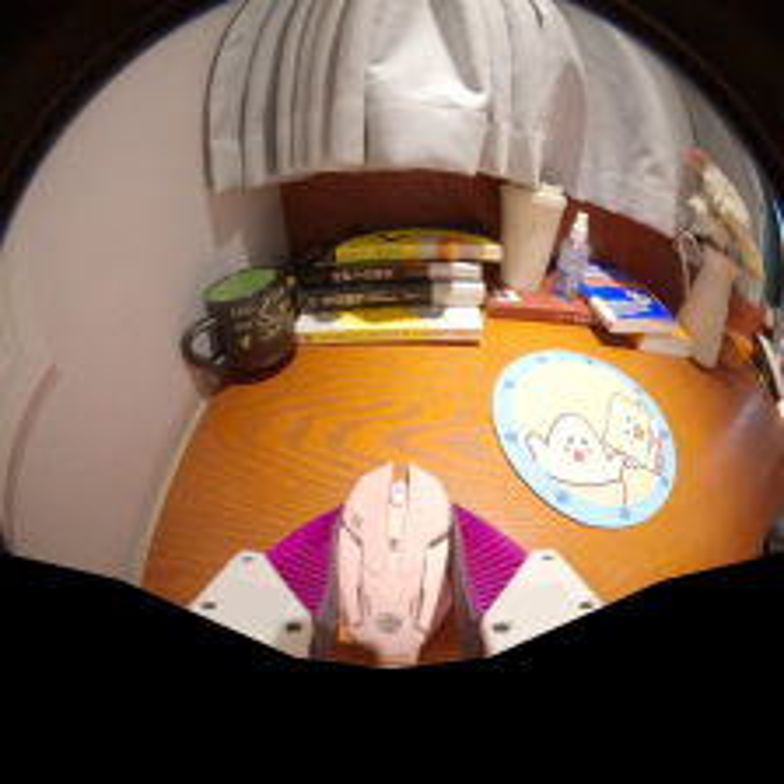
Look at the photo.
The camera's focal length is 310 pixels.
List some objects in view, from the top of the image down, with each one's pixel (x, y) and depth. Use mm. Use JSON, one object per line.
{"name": "white cup with lid", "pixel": [530, 218], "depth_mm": 312}
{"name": "book", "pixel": [397, 243], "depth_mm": 346}
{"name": "clear spray bottle", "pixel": [575, 250], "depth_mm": 319}
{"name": "book", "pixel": [355, 271], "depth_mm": 339}
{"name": "book", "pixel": [418, 292], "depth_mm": 338}
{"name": "book", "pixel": [617, 299], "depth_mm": 343}
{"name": "book", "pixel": [502, 302], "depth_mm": 368}
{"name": "black mug", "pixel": [250, 313], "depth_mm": 251}
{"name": "book", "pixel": [414, 323], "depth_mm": 329}
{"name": "round cartoon mouse pad", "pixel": [575, 428], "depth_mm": 245}

